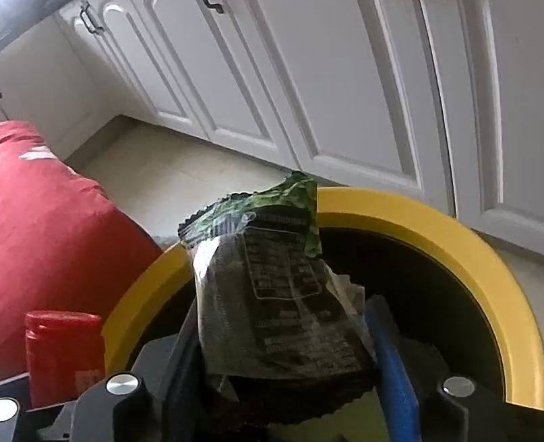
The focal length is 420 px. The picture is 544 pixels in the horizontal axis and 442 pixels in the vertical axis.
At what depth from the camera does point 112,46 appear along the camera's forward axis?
4.136ft

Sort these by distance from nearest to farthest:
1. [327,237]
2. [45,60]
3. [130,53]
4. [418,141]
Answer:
[327,237] → [418,141] → [130,53] → [45,60]

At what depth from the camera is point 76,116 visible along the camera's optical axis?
1672 millimetres

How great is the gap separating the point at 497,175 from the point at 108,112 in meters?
1.700

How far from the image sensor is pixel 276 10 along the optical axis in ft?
2.041

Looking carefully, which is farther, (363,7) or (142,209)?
(142,209)

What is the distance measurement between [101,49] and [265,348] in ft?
5.086

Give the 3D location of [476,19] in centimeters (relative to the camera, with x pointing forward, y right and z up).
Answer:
(39.3, 23.4, 23.2)

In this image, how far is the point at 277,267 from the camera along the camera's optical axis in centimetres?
11.1

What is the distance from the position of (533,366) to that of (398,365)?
110 mm

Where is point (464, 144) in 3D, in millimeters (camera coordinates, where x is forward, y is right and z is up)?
(556, 284, 111)

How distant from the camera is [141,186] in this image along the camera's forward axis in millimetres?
1408

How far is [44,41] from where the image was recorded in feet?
4.788

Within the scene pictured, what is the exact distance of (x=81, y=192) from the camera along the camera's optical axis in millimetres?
330

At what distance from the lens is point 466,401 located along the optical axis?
72mm

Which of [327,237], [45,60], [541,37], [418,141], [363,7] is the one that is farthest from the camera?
[45,60]

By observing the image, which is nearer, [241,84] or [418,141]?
[418,141]

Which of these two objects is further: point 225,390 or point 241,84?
point 241,84

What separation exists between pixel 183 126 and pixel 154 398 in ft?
4.377

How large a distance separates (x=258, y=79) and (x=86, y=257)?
645 mm

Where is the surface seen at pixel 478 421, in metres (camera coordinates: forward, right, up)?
(0.066, 0.040, -0.040)

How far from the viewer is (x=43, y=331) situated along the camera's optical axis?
0.143 m

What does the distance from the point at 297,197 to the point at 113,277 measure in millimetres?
200
